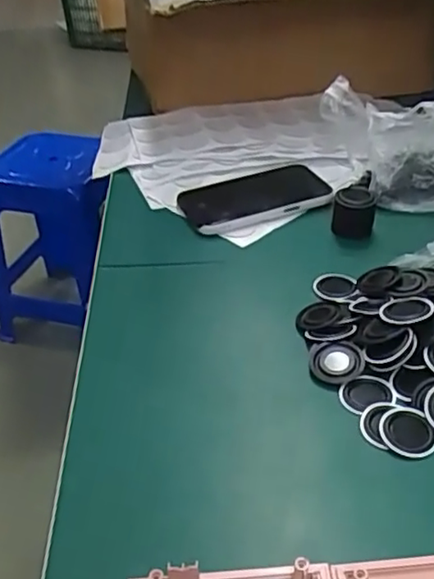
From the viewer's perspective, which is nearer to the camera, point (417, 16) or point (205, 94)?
point (417, 16)

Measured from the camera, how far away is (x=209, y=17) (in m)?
0.853

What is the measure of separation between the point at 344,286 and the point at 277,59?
45.6cm

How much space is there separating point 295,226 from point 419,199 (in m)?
0.129

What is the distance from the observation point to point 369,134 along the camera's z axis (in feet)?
2.254

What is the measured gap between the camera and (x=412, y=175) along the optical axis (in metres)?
0.633

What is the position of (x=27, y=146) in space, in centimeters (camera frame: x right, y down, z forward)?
(-46.1, -34.2, 162.0)

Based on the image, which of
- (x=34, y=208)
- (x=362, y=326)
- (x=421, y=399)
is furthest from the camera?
(x=34, y=208)

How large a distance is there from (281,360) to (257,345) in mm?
28

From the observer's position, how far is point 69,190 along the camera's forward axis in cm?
146.2

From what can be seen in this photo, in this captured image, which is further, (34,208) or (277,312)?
(34,208)

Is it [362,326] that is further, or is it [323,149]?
[323,149]

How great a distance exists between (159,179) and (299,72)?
0.302 metres

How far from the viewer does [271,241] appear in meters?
0.620

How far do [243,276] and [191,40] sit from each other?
483 millimetres

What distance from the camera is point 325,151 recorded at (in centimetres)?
72.2

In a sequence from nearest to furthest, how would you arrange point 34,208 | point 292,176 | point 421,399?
point 421,399
point 292,176
point 34,208

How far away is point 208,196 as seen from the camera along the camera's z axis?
0.667m

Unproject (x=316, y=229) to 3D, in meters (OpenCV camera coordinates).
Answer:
(0.099, -0.058, 0.631)

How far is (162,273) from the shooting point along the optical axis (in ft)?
1.889

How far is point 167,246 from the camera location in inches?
23.72

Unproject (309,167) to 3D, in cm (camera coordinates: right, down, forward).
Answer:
(10.3, -13.3, 71.3)

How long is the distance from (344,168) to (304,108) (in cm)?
15.2
